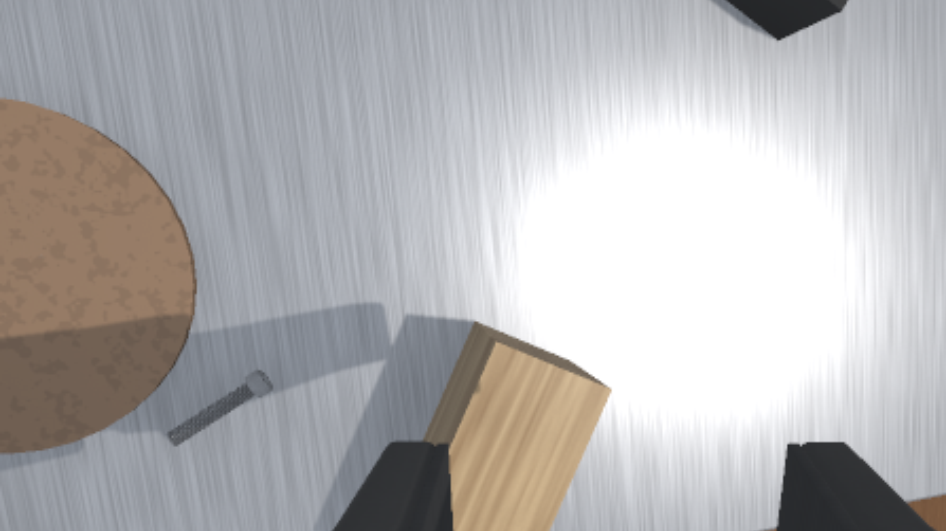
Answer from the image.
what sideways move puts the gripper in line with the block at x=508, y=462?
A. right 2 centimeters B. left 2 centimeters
B. left 2 centimeters
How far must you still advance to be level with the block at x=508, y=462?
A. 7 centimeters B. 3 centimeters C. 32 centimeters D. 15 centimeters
A. 7 centimeters
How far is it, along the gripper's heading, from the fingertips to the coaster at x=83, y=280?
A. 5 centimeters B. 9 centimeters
B. 9 centimeters
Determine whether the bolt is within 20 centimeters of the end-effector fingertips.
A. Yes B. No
A. Yes
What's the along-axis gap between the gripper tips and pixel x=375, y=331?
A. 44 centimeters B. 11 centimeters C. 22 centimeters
B. 11 centimeters
